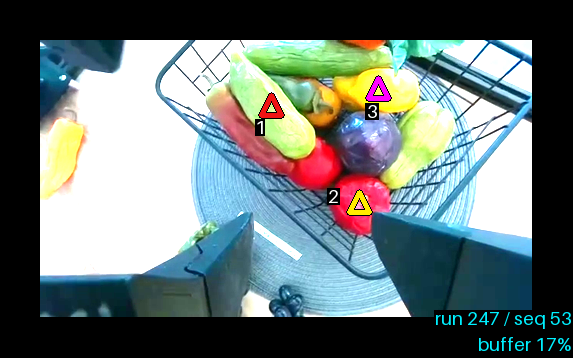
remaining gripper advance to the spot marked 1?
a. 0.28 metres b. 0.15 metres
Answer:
b
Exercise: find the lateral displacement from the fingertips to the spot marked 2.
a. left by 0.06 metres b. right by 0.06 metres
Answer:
b
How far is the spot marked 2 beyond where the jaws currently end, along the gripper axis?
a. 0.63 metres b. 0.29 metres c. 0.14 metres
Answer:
c
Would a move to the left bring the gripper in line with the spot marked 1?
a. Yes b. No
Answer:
a
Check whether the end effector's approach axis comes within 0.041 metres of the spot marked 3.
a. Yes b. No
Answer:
b
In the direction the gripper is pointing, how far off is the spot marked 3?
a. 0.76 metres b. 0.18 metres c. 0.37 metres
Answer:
b
